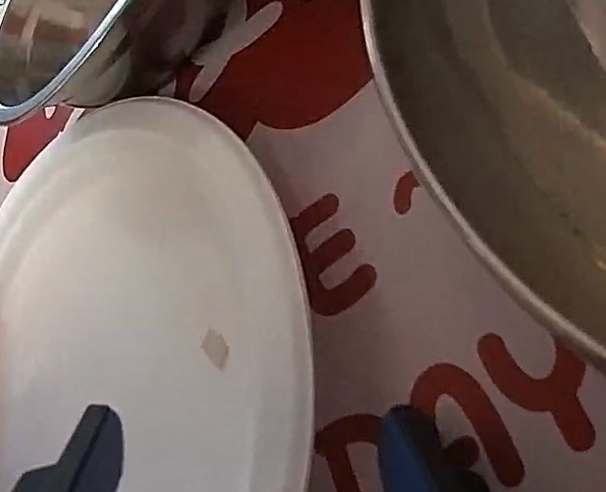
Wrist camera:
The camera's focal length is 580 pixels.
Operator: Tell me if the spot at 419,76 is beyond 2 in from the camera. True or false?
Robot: True
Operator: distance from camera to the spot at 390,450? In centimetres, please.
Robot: 11 cm
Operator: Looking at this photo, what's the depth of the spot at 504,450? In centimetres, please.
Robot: 11 cm
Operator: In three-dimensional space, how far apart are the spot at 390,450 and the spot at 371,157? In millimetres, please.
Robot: 77 mm
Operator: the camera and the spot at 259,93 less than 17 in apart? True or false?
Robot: True
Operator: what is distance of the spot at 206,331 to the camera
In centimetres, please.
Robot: 17 cm
